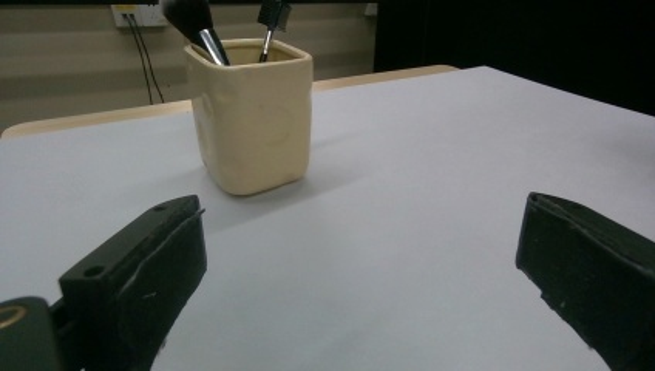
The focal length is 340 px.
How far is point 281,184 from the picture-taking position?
0.976 feet

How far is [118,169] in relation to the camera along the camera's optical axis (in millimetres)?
309

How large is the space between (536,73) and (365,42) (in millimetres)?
1018

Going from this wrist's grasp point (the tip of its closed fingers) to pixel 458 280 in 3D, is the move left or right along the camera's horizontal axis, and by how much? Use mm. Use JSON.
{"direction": "right", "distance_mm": 78}

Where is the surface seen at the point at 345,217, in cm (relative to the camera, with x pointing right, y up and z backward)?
(1.4, -2.6, -27.3)

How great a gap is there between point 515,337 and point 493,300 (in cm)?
2.5

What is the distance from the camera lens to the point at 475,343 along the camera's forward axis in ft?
0.618

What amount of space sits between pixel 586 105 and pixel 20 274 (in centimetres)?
71.0

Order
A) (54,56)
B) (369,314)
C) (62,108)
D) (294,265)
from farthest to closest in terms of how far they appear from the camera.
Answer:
(62,108), (54,56), (294,265), (369,314)

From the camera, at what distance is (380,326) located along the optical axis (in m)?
0.194

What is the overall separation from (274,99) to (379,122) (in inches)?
8.48

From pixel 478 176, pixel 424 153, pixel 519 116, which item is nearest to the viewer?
pixel 478 176

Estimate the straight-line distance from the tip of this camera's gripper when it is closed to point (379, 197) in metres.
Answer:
0.189

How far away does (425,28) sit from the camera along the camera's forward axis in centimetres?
149.0

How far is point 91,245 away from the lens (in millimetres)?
232

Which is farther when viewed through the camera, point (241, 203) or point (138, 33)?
point (138, 33)

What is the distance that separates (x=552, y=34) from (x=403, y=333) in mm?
1174

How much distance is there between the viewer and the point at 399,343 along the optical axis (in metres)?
0.185

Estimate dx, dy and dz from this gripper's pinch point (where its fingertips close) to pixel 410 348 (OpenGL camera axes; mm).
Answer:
(36, -82, -70)

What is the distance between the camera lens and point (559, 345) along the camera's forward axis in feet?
0.625

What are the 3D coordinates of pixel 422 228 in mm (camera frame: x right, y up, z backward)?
(75, -34, -267)

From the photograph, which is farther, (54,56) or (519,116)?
(54,56)

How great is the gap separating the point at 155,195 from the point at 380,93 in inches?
14.24

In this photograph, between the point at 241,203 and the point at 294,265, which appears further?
the point at 241,203

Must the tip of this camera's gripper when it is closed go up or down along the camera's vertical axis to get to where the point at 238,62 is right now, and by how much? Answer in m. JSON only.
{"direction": "up", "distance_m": 0.115}

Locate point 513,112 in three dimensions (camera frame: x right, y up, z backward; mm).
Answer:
(273, 108, -490)

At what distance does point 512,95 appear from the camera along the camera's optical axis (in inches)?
21.76
